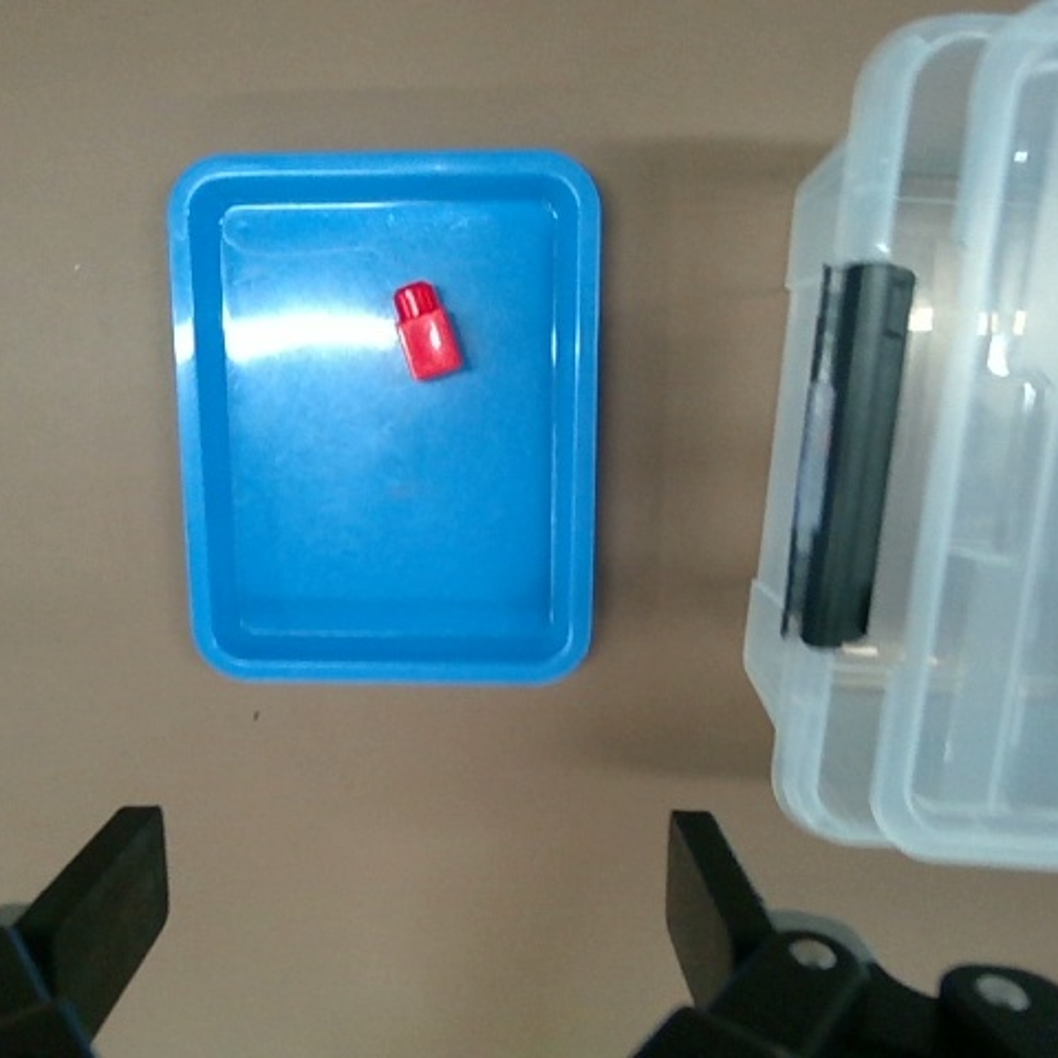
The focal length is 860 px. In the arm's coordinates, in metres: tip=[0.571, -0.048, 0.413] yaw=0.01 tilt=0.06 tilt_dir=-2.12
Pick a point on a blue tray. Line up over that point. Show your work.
Blue tray: at (391, 527)
Going straight down, the gripper lands at: (475, 543)
Gap right in the picture ≈ -0.057 m
Gap up in the picture ≈ 0.012 m
Picture right, in the arm's axes = (cos(yaw), sin(yaw)) = (cos(0.01), sin(0.01)) = (1.000, 0.010)
Picture up, in the arm's axes = (-sin(yaw), cos(yaw)) = (-0.010, 1.000)
Move = gap right * picture right + gap up * picture up = -0.057 * (1.000, 0.010) + 0.012 * (-0.010, 1.000) = (-0.057, 0.011) m
Target = tip + move = (0.571, -0.048) + (-0.057, 0.011) = (0.514, -0.037) m
Length of the move = sqrt((-0.057)^2 + 0.011^2) = 0.058 m
Lined up to begin with (within 0.02 m)? 0.058 >= 0.02, so no
